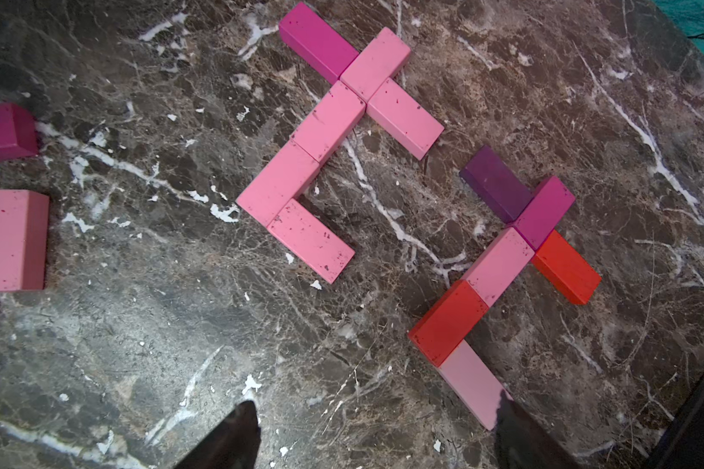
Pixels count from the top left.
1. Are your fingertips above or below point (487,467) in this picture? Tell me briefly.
The fingertips appear above point (487,467) in the picture.
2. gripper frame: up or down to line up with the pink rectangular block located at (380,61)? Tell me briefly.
Move the gripper up.
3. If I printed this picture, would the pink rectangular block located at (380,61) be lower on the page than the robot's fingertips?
No.
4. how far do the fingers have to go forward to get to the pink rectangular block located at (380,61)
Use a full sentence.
The approach depth from the fingertips to the pink rectangular block located at (380,61) is about 214mm.
